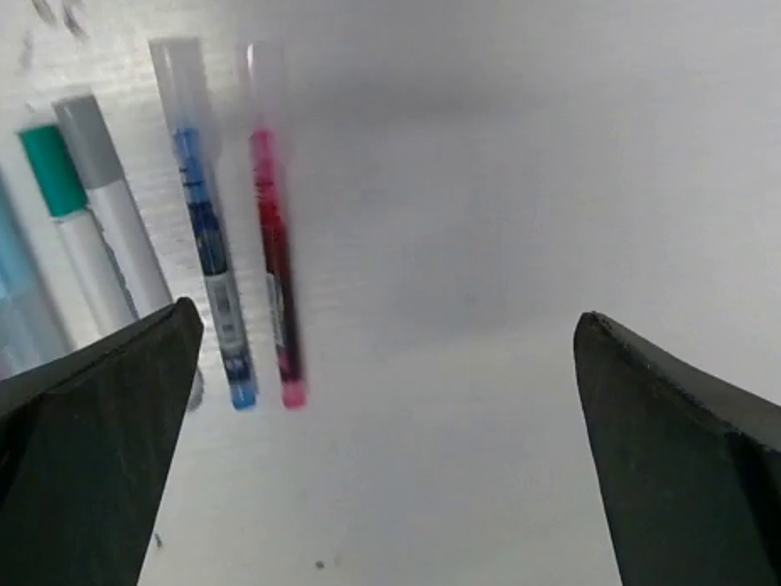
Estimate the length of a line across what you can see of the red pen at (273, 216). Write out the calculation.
Physical size ≈ 14.4 cm
Edges: (261, 44), (287, 408)
Apparent size = √((287 - 261)² + (408 - 44)²) = 365 px
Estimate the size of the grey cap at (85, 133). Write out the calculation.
Physical size ≈ 3.0 cm
Edges: (72, 99), (105, 184)
Apparent size = √((105 - 72)² + (184 - 99)²) = 91 px
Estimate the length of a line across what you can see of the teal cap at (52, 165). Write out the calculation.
Physical size ≈ 3.1 cm
Edges: (37, 127), (71, 214)
Apparent size = √((71 - 37)² + (214 - 127)²) = 93 px
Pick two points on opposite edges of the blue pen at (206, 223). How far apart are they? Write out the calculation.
Physical size ≈ 14.2 cm
Edges: (173, 40), (240, 409)
Apparent size = √((240 - 173)² + (409 - 40)²) = 375 px
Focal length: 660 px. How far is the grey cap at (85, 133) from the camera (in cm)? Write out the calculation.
Depth = focal length · physical size / apparent size = 660 · 3.0 / 91 = 21.8 cm
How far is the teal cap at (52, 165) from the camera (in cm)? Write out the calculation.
Depth = focal length · physical size / apparent size = 660 · 3.1 / 93 = 22.0 cm
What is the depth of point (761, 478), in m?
0.071
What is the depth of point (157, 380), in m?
0.126
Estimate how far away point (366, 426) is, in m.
0.285
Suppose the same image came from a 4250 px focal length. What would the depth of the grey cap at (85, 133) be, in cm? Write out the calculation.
Depth = focal length · physical size / apparent size = 4250 · 3.0 / 91 = 140.1 cm
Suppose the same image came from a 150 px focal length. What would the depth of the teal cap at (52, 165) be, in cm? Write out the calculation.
Depth = focal length · physical size / apparent size = 150 · 3.1 / 93 = 5.0 cm
